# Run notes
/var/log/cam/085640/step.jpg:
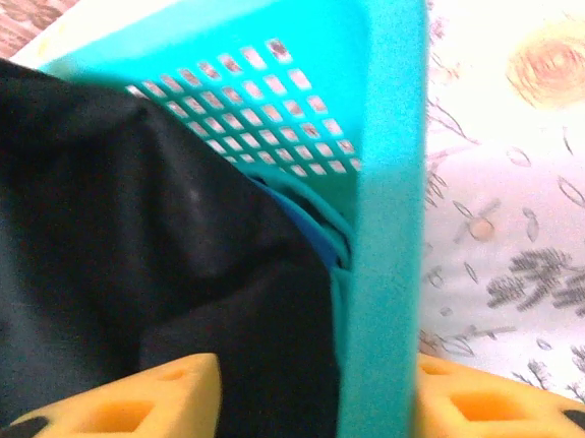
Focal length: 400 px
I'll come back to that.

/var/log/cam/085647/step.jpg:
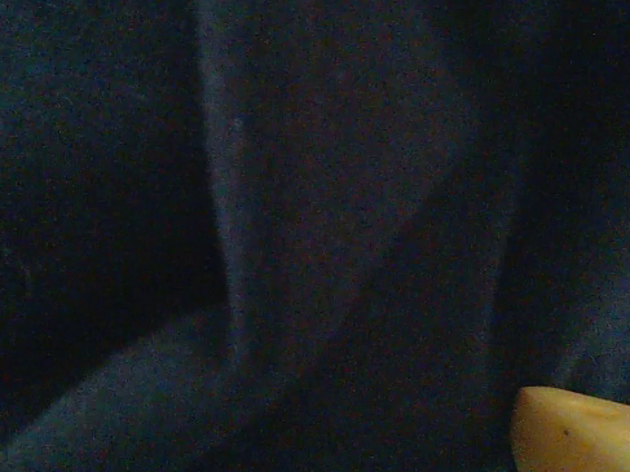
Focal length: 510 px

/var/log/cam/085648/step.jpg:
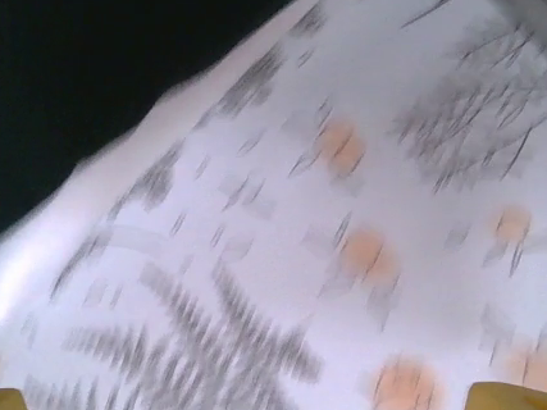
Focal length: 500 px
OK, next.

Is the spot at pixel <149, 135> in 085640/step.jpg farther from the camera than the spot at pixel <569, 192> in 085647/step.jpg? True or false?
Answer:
true
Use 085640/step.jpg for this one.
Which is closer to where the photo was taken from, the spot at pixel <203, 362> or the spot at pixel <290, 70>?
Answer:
the spot at pixel <203, 362>
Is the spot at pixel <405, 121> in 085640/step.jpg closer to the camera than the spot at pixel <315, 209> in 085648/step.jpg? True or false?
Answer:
true
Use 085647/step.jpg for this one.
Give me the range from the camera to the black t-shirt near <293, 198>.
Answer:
roughly 0.07 metres
